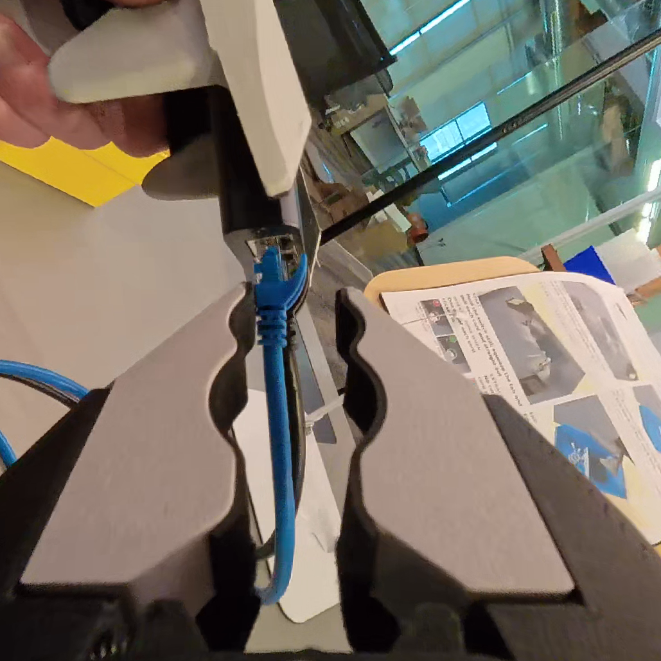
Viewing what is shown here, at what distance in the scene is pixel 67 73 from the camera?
0.408 ft

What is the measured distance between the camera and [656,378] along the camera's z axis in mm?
627

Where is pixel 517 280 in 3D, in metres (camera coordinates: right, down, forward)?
(0.199, -0.052, 0.578)

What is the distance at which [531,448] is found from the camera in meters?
0.08

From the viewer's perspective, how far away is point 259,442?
520 millimetres

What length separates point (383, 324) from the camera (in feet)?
0.38

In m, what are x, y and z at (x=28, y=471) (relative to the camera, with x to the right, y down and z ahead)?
(-0.046, 0.021, 0.074)

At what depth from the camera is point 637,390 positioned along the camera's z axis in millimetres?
574

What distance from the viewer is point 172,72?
0.395 feet

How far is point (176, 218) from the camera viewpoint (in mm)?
591

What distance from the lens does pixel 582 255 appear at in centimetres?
173.9

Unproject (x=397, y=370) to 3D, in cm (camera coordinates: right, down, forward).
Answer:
(1.2, 0.8, 10.1)
